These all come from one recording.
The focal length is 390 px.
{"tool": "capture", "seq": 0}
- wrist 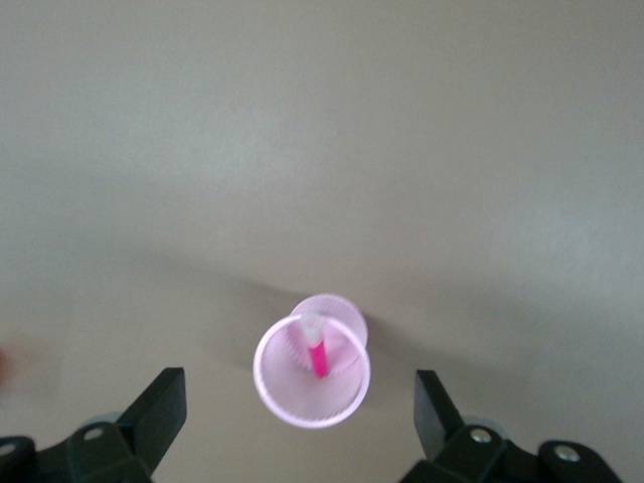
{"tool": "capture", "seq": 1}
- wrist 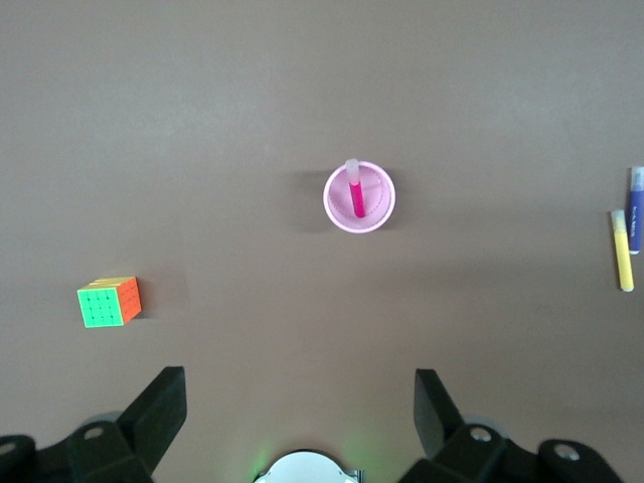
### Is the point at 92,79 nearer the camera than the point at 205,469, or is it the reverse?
The point at 92,79.

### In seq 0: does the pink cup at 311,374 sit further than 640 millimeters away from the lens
No.

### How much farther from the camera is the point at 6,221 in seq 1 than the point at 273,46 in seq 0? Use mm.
228 millimeters.

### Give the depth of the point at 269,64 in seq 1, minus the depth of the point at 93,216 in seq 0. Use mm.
140 millimeters.

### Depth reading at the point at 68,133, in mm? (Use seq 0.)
406 millimeters.

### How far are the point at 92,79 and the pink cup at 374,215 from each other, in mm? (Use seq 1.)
452 millimeters.

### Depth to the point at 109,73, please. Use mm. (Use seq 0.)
397 millimeters.

